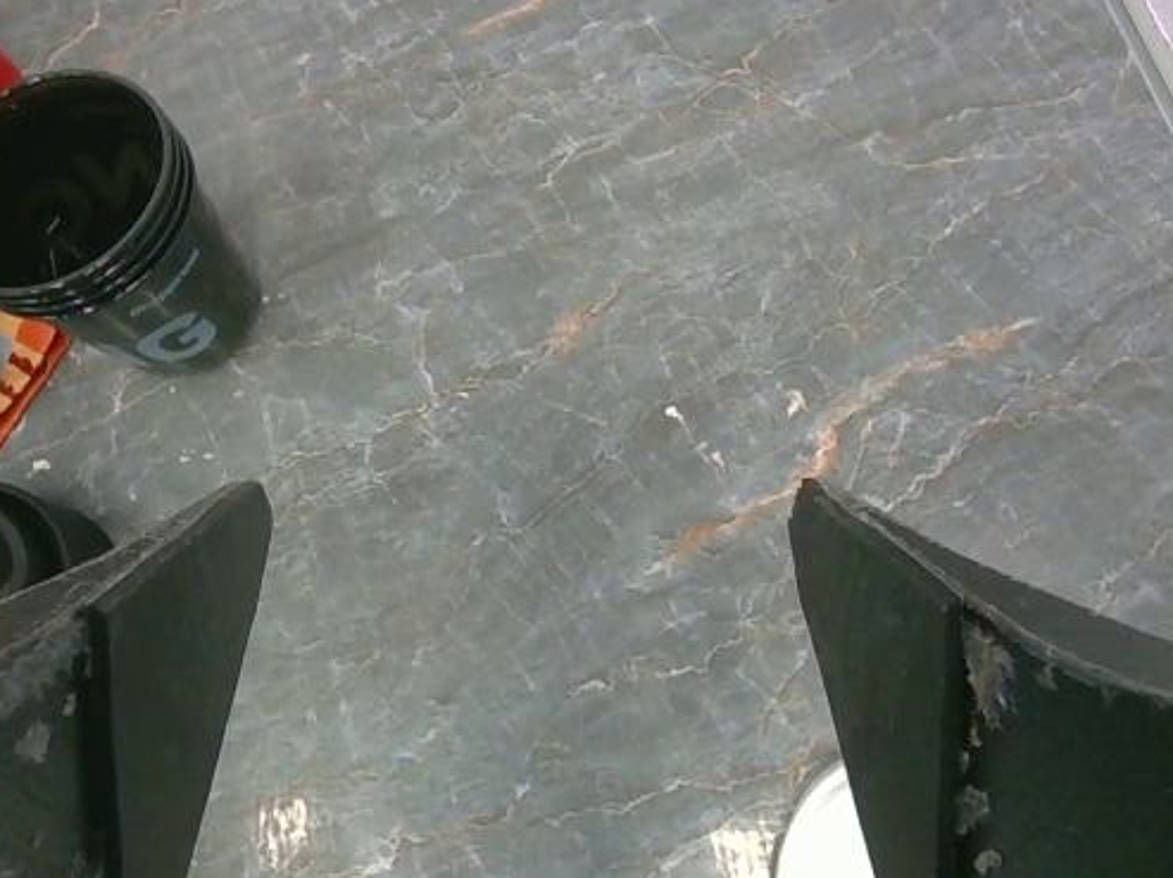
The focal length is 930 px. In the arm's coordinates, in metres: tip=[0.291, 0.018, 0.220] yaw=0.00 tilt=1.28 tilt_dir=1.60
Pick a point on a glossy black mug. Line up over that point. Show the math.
Glossy black mug: pixel (82, 217)
Going straight down, the gripper lands at: (606, 659)
Gap right in the picture ≈ -0.197 m
Gap up in the picture ≈ 0.166 m
Picture right, in the arm's axes = (cos(yaw), sin(yaw)) = (cos(0.00), sin(0.00)) = (1.000, 0.000)
Picture up, in the arm's axes = (-sin(yaw), cos(yaw)) = (0.000, 1.000)
Move = gap right * picture right + gap up * picture up = -0.197 * (1.000, 0.000) + 0.166 * (0.000, 1.000) = (-0.197, 0.166) m
Target = tip + move = (0.291, 0.018) + (-0.197, 0.166) = (0.094, 0.184) m
Length of the move = sqrt((-0.197)^2 + 0.166^2) = 0.258 m
Lined up before the move (within 0.02 m)? 0.258 >= 0.02, so no
